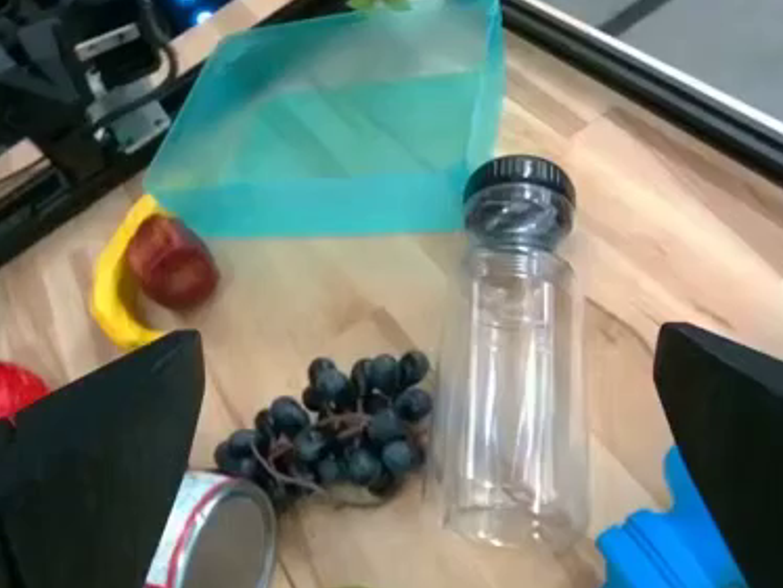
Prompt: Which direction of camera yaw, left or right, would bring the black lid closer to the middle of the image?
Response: right

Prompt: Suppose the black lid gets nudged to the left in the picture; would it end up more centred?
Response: yes

